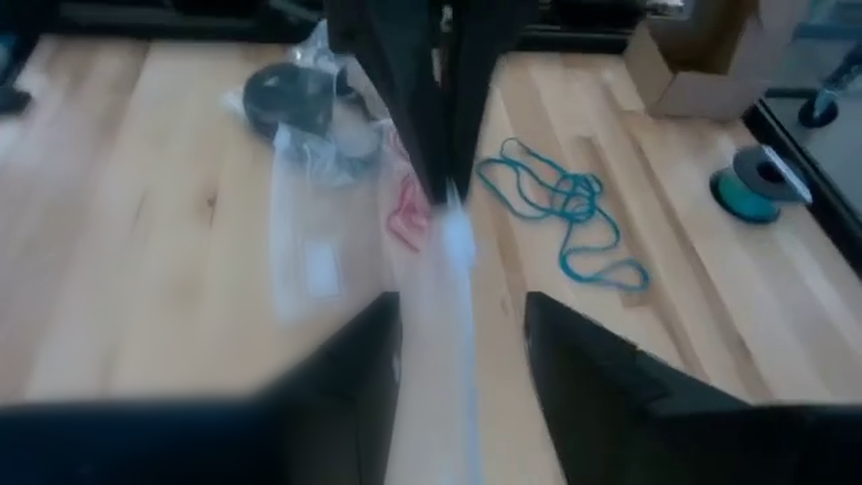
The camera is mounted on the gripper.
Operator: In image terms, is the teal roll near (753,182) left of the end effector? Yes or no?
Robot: No
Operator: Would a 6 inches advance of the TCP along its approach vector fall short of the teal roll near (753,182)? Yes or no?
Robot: Yes
